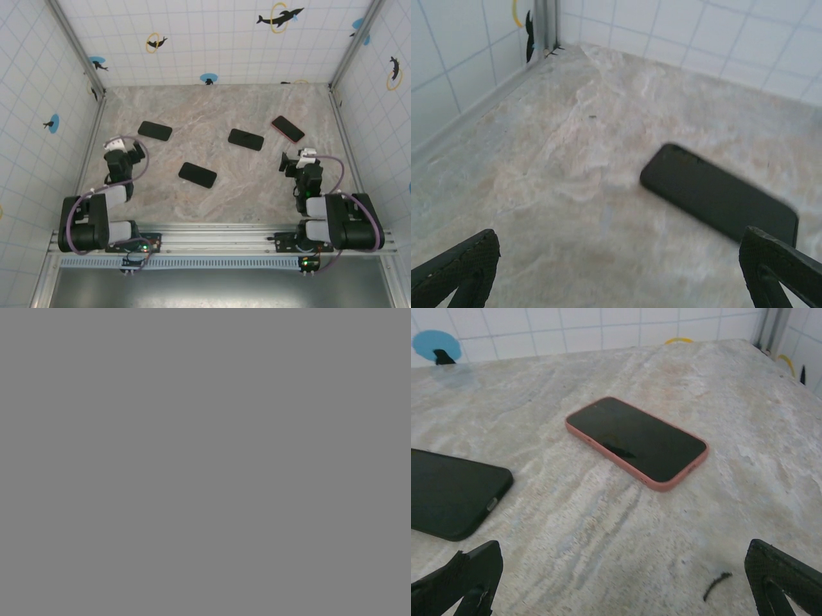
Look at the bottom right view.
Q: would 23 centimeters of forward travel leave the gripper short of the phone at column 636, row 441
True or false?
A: false
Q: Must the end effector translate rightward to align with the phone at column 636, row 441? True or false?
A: true
